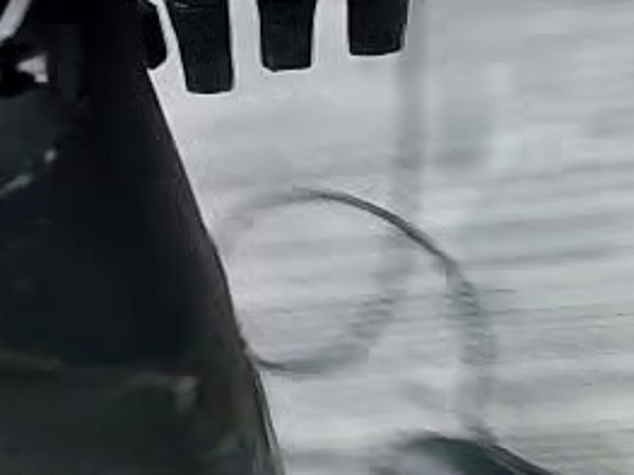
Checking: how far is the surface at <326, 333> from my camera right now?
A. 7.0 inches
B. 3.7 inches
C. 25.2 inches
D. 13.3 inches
C. 25.2 inches
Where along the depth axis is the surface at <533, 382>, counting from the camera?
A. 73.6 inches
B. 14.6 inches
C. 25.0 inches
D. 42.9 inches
C. 25.0 inches
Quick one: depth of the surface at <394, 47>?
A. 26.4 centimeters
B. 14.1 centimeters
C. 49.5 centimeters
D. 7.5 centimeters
B. 14.1 centimeters
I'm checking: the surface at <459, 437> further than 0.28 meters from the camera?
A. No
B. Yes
B. Yes
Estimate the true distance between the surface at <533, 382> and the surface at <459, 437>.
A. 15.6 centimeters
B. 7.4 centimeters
B. 7.4 centimeters
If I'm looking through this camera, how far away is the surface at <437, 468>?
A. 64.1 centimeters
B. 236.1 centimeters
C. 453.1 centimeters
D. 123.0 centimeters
A. 64.1 centimeters
